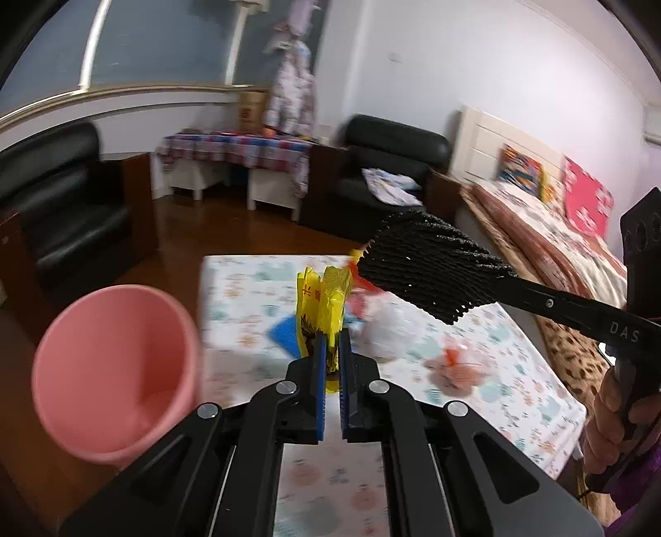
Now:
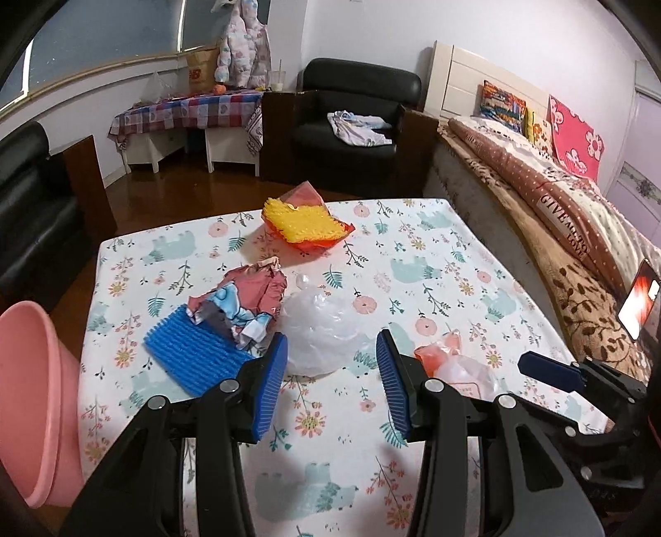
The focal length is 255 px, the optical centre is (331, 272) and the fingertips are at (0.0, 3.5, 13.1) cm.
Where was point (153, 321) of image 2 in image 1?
[270, 320]
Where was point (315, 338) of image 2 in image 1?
[394, 332]
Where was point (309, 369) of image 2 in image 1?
[388, 351]
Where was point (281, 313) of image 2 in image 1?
[370, 319]
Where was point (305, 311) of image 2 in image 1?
[388, 317]
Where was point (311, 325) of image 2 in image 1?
[392, 324]
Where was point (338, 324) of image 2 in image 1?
[408, 324]
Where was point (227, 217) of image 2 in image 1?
[315, 257]
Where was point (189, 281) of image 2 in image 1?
[294, 297]
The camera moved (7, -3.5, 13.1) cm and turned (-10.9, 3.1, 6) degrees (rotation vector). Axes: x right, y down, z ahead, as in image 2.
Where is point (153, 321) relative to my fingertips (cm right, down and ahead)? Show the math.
Match in image 1: (270, 320)
Lens distortion: too large to triangulate
Estimated depth ≈ 18.5 cm
Right of the camera ≈ -16.1 cm
Down from the camera ≈ 4.4 cm
From the fingertips = (right, down, depth) - fingertips = (-16.1, 4.4, 18.5) - (0.0, 3.5, 13.1) = (-16.1, 0.9, 5.4) cm
Between the fingers? no
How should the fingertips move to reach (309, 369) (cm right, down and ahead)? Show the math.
Match in image 1: (388, 351)
Lens distortion: small
Corrected for the turn = (388, 351) rotated by (10.9, -3.1, -6) degrees = (377, 294)
Disparity in y = 294 - 369 = -75 px
Pixels from centre = 294 - 272 = 22 px
Depth = (focal length × move down - pixels from centre × move ahead) / disparity = (255 × (-3.5) - 22 × 13.1) / (-75) = (-892.5 - 288.2) / (-75) = -1180.7 / (-75) = 15.7 cm
Right of the camera ≈ -1.4 cm
Down from the camera ≈ 6.3 cm
From the fingertips = (right, down, depth) - fingertips = (-1.4, 6.3, 15.7) - (0.0, 3.5, 13.1) = (-1.4, 2.8, 2.6) cm
Between the fingers? no
